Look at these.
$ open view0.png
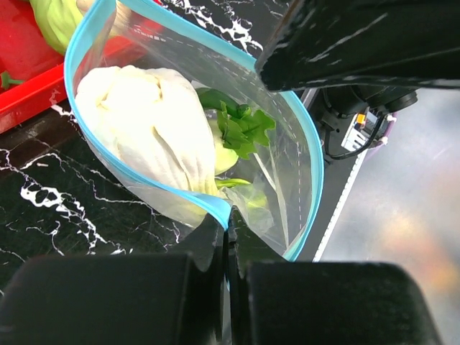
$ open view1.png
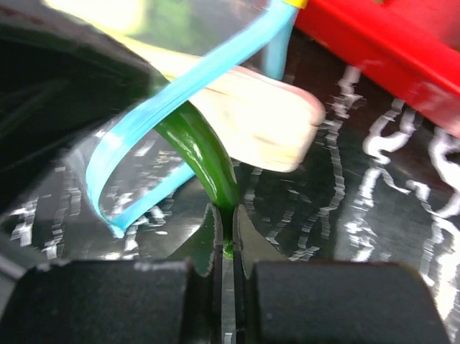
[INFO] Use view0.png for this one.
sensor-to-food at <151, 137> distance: 11.2 cm
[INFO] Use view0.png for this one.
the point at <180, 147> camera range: 12.0 cm
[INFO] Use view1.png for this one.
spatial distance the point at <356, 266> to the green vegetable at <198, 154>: 9.6 cm
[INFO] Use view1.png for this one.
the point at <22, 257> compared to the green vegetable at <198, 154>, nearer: the green vegetable at <198, 154>
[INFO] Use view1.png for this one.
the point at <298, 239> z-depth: 20.3 cm
